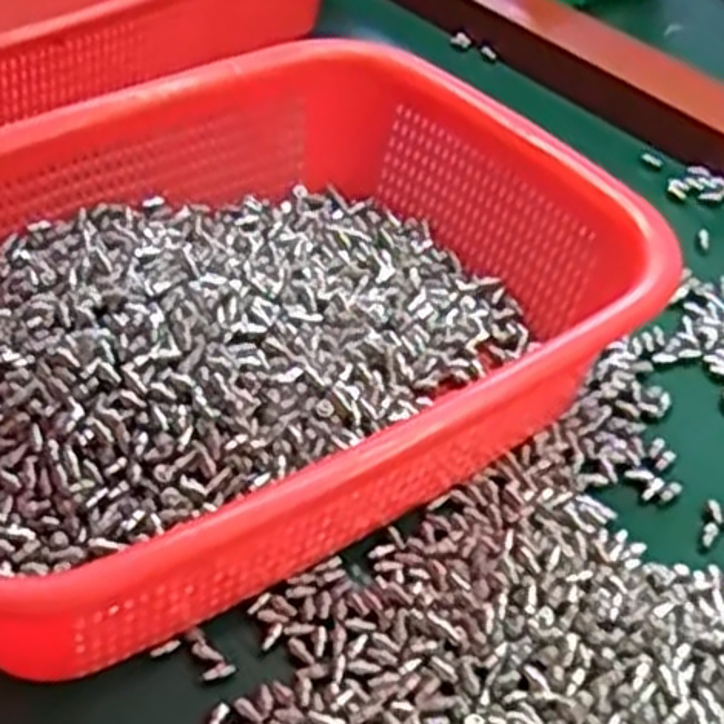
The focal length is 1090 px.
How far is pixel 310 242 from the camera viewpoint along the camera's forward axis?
0.471 meters

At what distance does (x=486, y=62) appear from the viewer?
63.4cm

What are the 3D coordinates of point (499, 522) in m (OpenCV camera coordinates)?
(0.046, 0.055, 0.377)

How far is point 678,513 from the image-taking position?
395 millimetres

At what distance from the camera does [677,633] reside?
346 millimetres

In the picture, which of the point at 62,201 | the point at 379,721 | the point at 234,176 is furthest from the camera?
the point at 234,176

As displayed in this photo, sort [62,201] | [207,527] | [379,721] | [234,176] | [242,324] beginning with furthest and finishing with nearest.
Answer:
1. [234,176]
2. [62,201]
3. [242,324]
4. [379,721]
5. [207,527]

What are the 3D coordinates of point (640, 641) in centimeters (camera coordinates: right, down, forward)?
(8.4, 8.5, 33.9)

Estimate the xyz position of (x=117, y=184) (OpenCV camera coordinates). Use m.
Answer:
(-0.101, -0.074, 0.448)

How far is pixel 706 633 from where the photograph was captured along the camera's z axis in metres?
0.349

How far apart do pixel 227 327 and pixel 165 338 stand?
2.6 cm

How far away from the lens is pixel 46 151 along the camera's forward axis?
0.420 meters

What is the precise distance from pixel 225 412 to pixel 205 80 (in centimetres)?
16.1

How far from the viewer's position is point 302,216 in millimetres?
490

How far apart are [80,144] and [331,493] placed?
208 mm

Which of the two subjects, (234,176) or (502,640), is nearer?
(502,640)

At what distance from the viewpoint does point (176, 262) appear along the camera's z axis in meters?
0.404

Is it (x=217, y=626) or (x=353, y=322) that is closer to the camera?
(x=217, y=626)

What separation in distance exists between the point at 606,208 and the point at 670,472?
0.098 metres

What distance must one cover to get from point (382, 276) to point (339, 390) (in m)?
0.081

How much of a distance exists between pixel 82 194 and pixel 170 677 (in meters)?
0.208

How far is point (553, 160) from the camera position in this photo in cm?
42.7

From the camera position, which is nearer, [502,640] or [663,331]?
[502,640]
